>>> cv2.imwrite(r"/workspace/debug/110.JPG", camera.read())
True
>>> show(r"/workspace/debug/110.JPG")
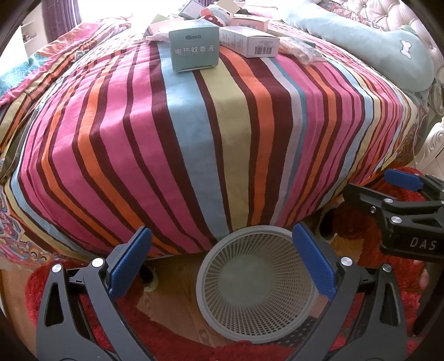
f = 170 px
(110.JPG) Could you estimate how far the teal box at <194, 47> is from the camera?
118 millimetres

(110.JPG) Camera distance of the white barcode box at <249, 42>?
139 millimetres

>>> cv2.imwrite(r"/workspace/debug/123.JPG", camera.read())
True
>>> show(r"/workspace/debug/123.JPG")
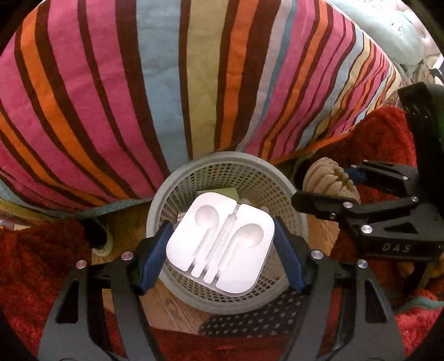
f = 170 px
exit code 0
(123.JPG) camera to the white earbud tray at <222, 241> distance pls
92 millimetres

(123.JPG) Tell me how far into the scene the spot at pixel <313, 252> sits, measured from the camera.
69 millimetres

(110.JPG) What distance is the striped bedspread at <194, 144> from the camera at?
141 millimetres

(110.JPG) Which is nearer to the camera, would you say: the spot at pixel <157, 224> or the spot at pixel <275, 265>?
the spot at pixel <157, 224>

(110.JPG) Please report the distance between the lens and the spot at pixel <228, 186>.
195 millimetres

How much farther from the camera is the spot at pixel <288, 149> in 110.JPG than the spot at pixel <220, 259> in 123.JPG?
94 millimetres

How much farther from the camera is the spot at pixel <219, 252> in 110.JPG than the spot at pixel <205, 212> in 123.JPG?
197 millimetres

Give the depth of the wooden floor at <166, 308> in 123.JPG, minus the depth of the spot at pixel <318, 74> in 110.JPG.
163 millimetres

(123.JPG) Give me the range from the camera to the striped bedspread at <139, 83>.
106 millimetres

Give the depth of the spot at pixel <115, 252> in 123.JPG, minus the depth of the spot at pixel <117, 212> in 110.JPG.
178 millimetres

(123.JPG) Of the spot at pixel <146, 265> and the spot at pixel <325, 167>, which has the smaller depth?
the spot at pixel <146, 265>

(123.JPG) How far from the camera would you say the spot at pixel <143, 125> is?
143 millimetres

